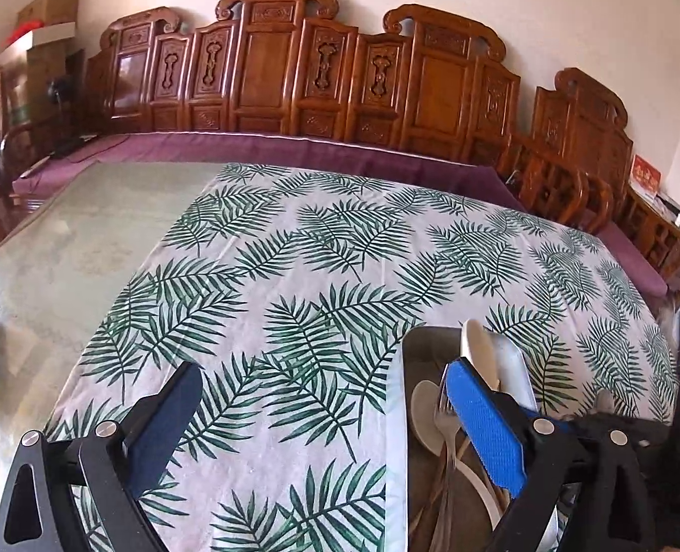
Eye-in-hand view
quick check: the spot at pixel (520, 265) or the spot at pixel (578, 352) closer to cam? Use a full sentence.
The nearer to the camera, of the spot at pixel (520, 265) and the spot at pixel (578, 352), is the spot at pixel (578, 352).
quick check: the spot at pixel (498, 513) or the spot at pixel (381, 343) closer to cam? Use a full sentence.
The nearer to the camera, of the spot at pixel (498, 513) and the spot at pixel (381, 343), is the spot at pixel (498, 513).
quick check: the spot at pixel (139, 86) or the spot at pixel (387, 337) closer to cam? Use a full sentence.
The nearer to the camera, of the spot at pixel (139, 86) and the spot at pixel (387, 337), is the spot at pixel (387, 337).
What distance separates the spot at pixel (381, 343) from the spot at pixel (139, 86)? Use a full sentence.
distance from the spot at pixel (381, 343) to the spot at pixel (139, 86) is roughly 152.2 centimeters
